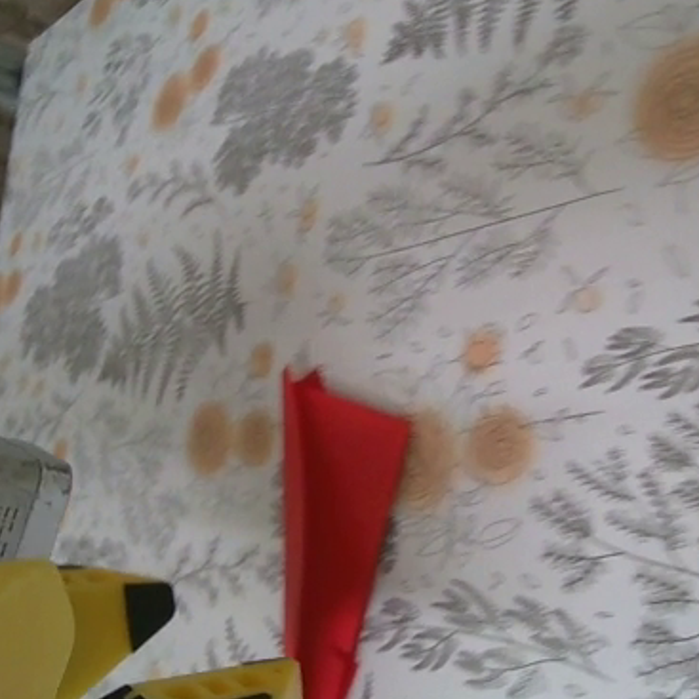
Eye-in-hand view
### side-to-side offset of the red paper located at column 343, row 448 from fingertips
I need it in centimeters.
left 3.6

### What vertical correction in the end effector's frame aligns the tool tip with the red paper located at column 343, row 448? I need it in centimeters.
down 12.0

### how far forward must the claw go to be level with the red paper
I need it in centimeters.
19.6

